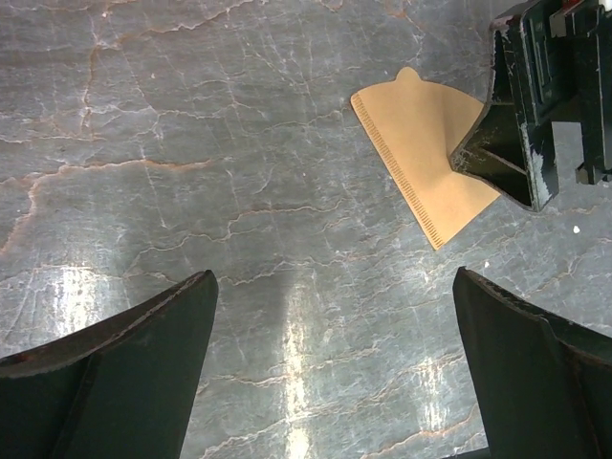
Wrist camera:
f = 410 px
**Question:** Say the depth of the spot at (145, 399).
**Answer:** About 9.6 cm

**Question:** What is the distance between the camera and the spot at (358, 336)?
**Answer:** About 24.6 cm

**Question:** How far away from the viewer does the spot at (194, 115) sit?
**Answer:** About 22.8 cm

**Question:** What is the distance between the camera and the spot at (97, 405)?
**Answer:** About 7.8 cm

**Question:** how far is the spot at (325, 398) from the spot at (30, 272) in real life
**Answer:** About 16.2 cm

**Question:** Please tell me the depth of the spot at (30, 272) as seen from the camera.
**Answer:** About 19.9 cm

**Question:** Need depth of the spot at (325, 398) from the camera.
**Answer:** About 23.7 cm

